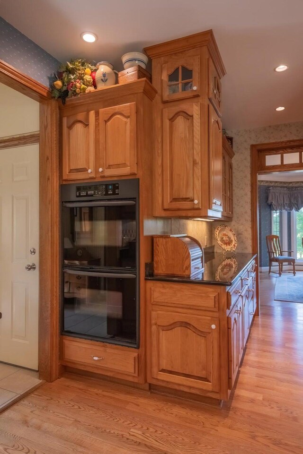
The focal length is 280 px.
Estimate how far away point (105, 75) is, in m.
2.229
